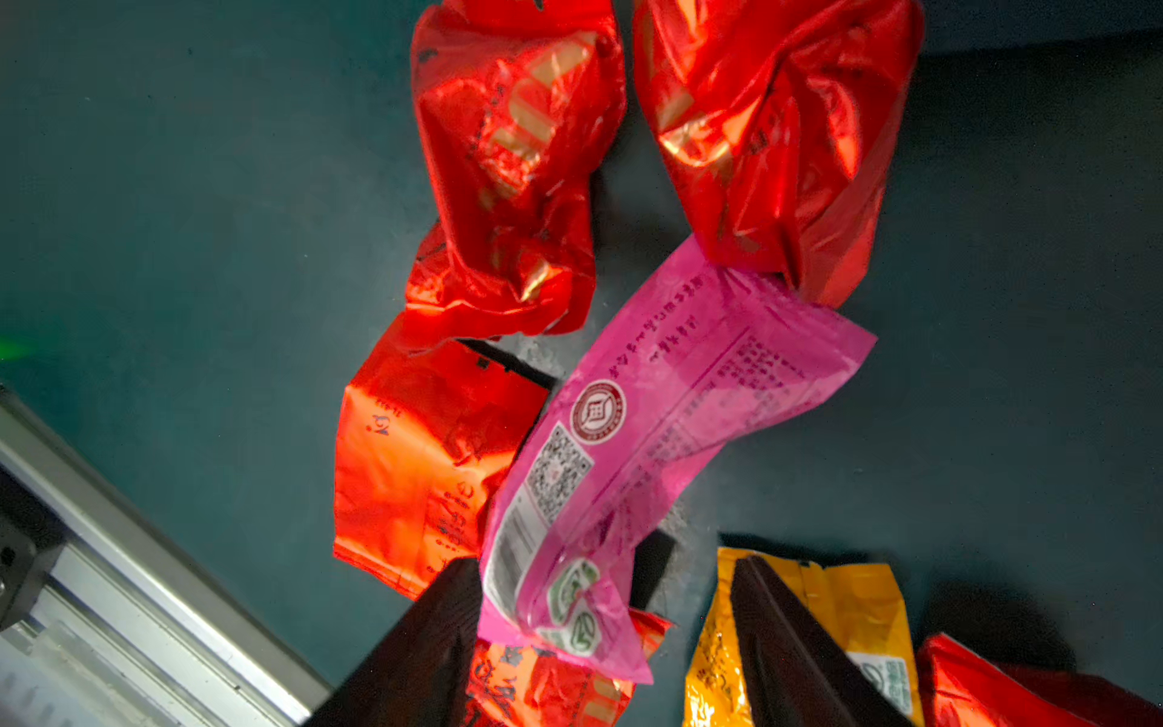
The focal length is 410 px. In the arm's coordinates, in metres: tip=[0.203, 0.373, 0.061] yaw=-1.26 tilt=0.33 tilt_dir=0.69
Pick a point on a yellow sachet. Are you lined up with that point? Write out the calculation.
Yellow sachet: pixel (854, 599)
Going straight down, the gripper lands at: (616, 489)
Error right in the image: about 0.074 m
Error up in the image: about -0.022 m
Image right, in the arm's axes = (cos(yaw), sin(yaw)) = (cos(-1.26), sin(-1.26)) = (0.306, -0.952)
Image up, in the arm's axes = (-sin(yaw), cos(yaw)) = (0.952, 0.306)
Move = error right * image right + error up * image up = 0.074 * (0.306, -0.952) + (-0.022) * (0.952, 0.306) = (0.002, -0.077) m
New position = tip + move = (0.203, 0.373) + (0.002, -0.077) = (0.205, 0.296) m
Length of the move = sqrt(0.002^2 + (-0.077)^2) = 0.077 m
Lined up (within 0.02 m)? 0.077 >= 0.02, so no
